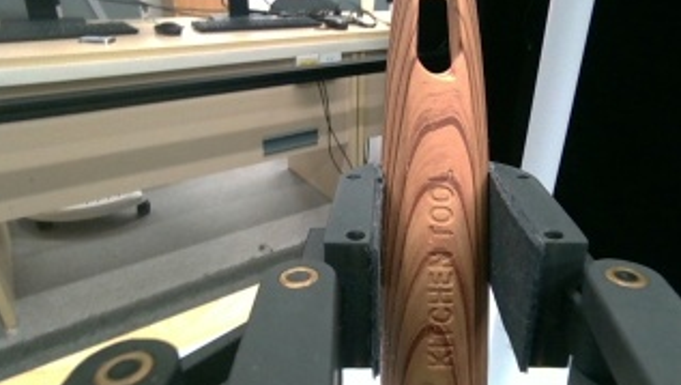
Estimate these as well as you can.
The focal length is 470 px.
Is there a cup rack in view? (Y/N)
N.
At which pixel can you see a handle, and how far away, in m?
column 435, row 186, 0.10 m
